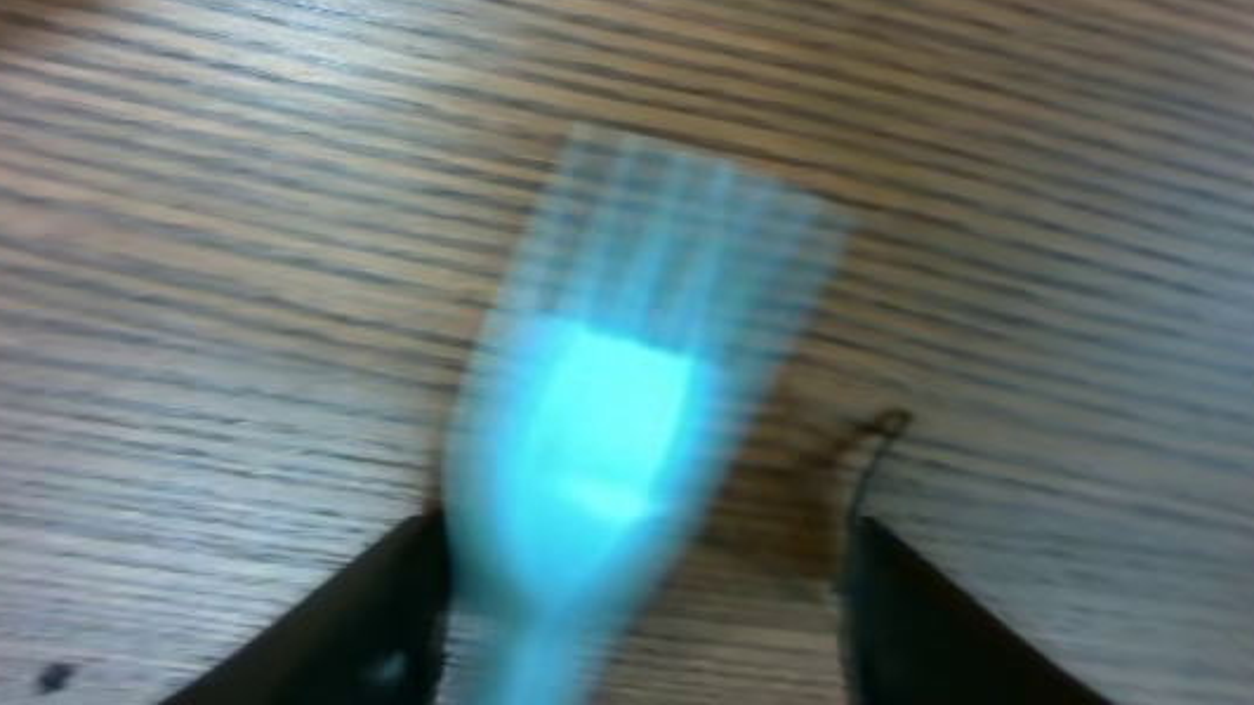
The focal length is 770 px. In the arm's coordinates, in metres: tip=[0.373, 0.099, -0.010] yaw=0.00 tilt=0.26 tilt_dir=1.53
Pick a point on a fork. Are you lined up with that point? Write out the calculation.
Fork: at (644, 338)
Going straight down, the gripper lands at: (642, 548)
Error right in the picture: about 0.000 m
Error up in the picture: about 0.027 m
Picture right, in the arm's axes = (cos(yaw), sin(yaw)) = (cos(0.00), sin(0.00)) = (1.000, 0.000)
Picture up, in the arm's axes = (-sin(yaw), cos(yaw)) = (0.000, 1.000)
Move = error right * picture right + error up * picture up = 0.000 * (1.000, 0.000) + 0.027 * (0.000, 1.000) = (0.000, 0.027) m
Target = tip + move = (0.373, 0.099) + (0.000, 0.027) = (0.373, 0.126) m
Distance to move = sqrt(0.000^2 + 0.027^2) = 0.027 m
Lined up (within 0.02 m)? 0.027 >= 0.02, so no
